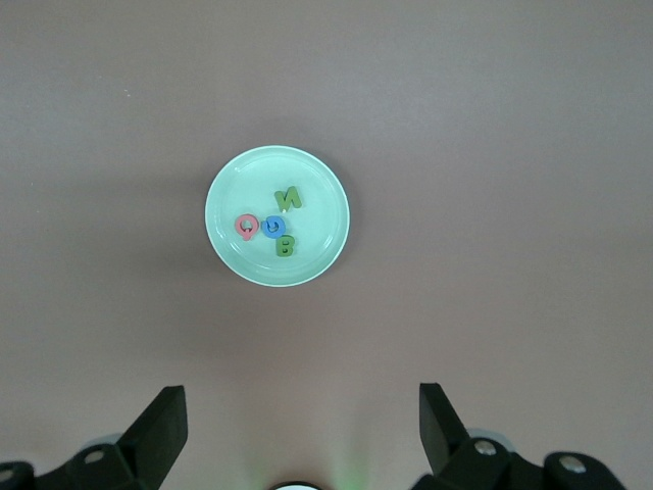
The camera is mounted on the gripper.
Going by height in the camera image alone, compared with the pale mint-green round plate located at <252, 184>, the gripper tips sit lower.
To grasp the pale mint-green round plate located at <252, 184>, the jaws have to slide left.
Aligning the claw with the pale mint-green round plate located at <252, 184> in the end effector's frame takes 9.2 cm left and 10.1 cm up.
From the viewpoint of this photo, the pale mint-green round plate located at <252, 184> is 55.2 cm away.
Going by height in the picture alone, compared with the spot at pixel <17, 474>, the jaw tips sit higher.
